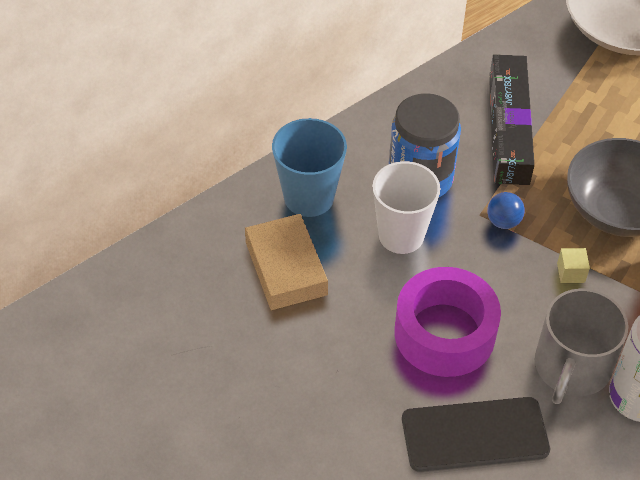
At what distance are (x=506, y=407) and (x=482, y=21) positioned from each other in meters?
1.631

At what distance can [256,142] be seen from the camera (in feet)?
6.900

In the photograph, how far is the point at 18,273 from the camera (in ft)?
6.291

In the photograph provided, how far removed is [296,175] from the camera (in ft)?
4.551

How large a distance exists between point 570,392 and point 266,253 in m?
0.365

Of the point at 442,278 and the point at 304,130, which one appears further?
the point at 304,130

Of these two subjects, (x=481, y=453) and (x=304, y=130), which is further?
(x=304, y=130)

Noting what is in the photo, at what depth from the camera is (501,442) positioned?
50.27 inches

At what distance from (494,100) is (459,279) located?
0.944ft

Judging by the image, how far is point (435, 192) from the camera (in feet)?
4.543

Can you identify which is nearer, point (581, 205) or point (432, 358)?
point (432, 358)

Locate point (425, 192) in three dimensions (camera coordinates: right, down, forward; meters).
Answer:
(0.120, -0.054, 1.412)

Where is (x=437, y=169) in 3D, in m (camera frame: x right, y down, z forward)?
(0.135, -0.081, 1.430)

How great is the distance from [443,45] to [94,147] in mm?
754

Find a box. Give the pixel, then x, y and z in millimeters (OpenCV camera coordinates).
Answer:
(511, 120), at (232, -145, 1504)

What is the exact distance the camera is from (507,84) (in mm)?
1540

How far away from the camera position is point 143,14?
1.721 m

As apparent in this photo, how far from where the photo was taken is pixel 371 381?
132.8 cm
